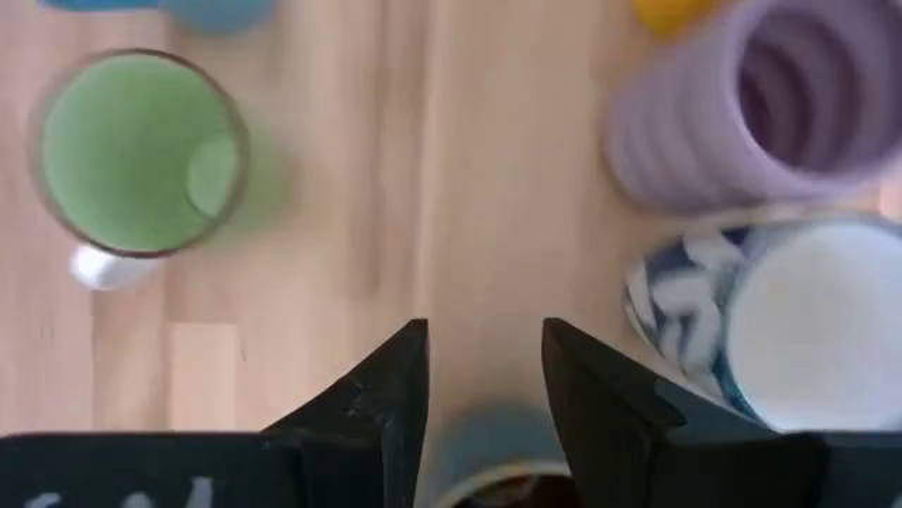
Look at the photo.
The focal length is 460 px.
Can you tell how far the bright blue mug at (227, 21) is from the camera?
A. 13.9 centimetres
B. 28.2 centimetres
B. 28.2 centimetres
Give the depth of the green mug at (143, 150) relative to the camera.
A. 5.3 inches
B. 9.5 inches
B. 9.5 inches
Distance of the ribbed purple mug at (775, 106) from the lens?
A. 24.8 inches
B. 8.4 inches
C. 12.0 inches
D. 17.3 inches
B. 8.4 inches
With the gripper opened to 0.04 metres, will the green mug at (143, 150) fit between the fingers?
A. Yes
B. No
B. No
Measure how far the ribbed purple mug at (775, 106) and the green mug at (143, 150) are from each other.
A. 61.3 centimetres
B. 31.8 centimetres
B. 31.8 centimetres
